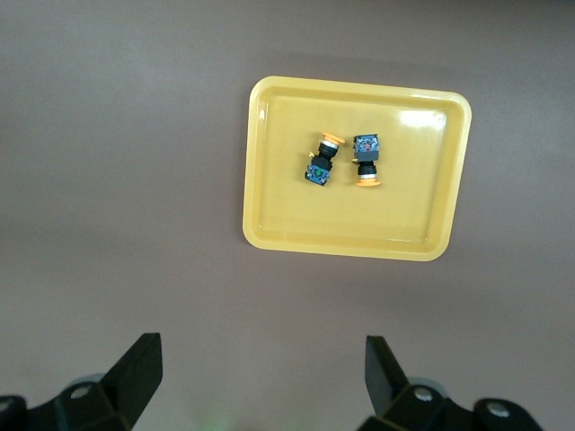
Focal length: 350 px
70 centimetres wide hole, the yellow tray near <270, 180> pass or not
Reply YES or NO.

YES.

